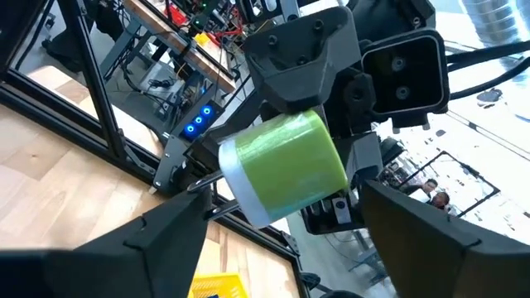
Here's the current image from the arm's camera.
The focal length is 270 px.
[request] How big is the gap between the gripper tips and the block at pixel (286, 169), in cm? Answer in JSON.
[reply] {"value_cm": 1.9}
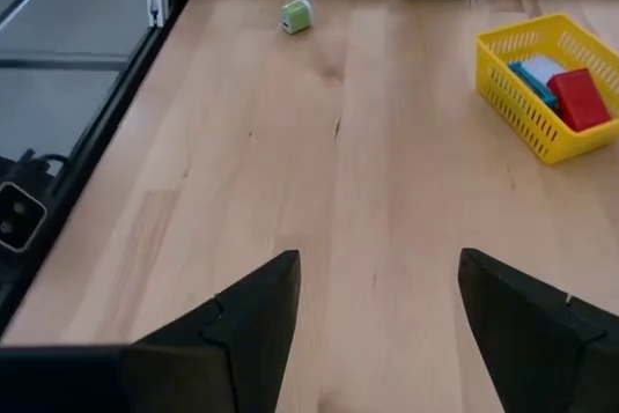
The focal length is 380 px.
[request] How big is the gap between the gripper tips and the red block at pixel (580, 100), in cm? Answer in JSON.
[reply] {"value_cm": 33.7}
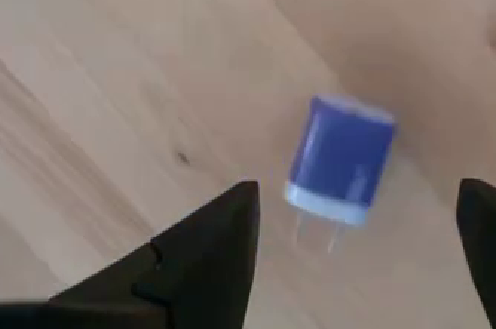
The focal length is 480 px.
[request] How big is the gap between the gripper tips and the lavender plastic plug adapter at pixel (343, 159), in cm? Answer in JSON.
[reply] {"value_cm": 3.8}
